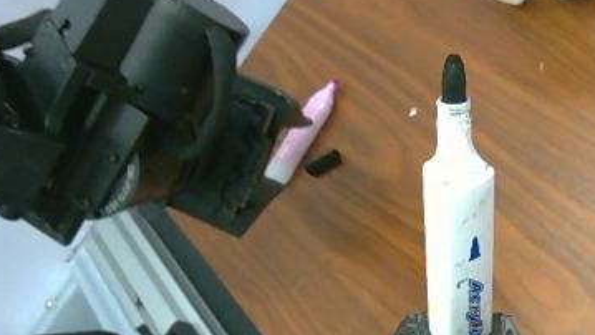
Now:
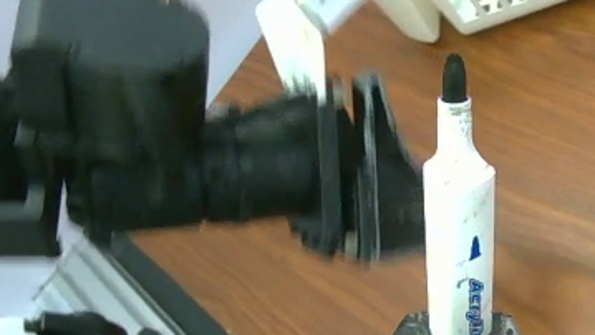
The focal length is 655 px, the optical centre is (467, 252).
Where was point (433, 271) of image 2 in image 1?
moved
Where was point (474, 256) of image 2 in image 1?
moved
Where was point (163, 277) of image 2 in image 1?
[198, 259]
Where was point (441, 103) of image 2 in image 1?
moved
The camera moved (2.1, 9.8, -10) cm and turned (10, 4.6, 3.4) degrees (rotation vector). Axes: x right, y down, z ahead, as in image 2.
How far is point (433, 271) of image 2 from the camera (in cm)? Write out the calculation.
In image 1: it moved, so can't triangulate
Depth by eye ~ 12.3 cm
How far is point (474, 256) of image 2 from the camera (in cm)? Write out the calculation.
In image 1: it moved, so can't triangulate
Depth by eye ~ 11.9 cm
